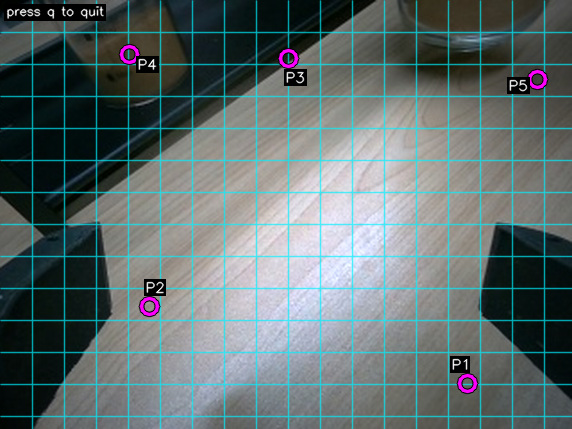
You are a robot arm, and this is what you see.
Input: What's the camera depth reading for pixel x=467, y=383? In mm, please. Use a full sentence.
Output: The depth of pixel x=467, y=383 is 90 millimeters.
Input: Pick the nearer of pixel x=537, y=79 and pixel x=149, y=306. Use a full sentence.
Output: For pixel x=537, y=79 versus pixel x=149, y=306, closer to the camera is pixel x=149, y=306.
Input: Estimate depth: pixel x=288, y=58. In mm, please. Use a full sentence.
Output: The distance between the lens and pixel x=288, y=58 is 206 millimeters.
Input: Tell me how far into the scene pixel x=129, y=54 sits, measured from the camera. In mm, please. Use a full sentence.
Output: The distance from the camera to pixel x=129, y=54 is 165 millimeters.
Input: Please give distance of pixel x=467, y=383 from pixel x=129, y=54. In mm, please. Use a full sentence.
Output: Between pixel x=467, y=383 and pixel x=129, y=54, the distance is 171 millimeters.
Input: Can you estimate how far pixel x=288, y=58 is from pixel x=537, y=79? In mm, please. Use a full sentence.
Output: The 3D distance between pixel x=537, y=79 and pixel x=288, y=58 comes to 111 millimeters.
